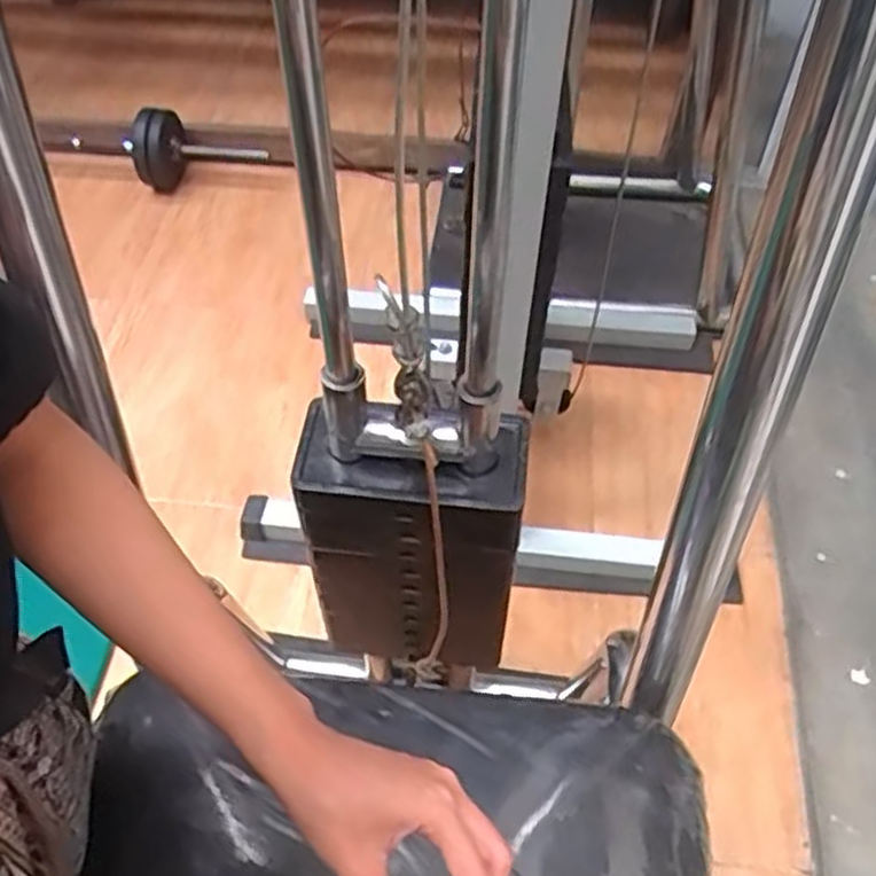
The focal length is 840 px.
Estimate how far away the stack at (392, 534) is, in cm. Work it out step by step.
Edges: (499, 430), (497, 666)
Real size ≈ 25.2 cm
Size in pixels = √((499 - 497)² + (666 - 430)²) = 236 px
Depth = focal length × real size / size in pixels = 840 × 25.2 / 236 = 89.7 cm
